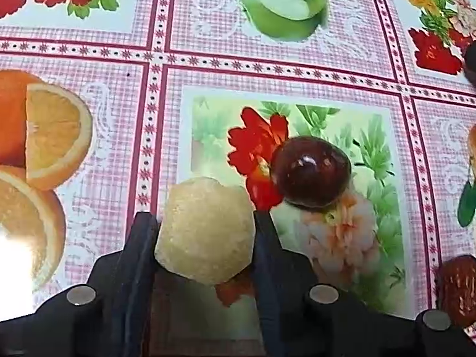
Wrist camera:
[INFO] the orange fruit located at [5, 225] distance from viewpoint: 12.0 cm
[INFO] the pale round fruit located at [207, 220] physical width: 2.7 cm
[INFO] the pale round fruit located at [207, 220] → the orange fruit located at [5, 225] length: 7.4 cm
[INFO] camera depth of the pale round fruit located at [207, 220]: 10.6 cm
